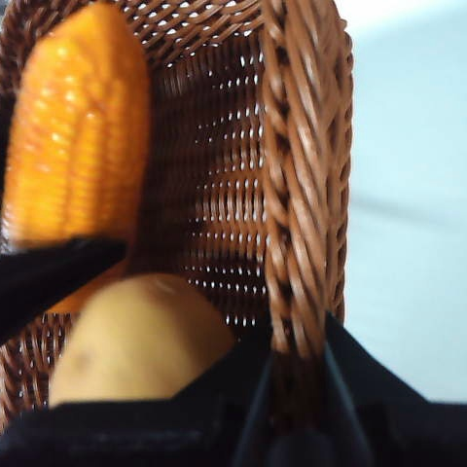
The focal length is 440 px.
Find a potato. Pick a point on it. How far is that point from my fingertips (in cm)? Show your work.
Where the fingertips would meet: at (296, 316), depth: about 13.4 cm
Potato: at (138, 341), depth: about 12.3 cm
Forward = object depth - fingertip depth = 12.3 - 13.4 = -1.1 cm
Right of the fingertips: about -4.4 cm
Down from the fingertips: about 0.5 cm
Total distance = sqrt(forward^2 + right^2 + down^2) = sqrt((-1.1)^2 + (-4.4)^2 + 0.5^2) = 4.6 cm
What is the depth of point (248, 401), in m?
0.081
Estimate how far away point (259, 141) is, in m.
0.176
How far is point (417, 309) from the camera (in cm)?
28.0
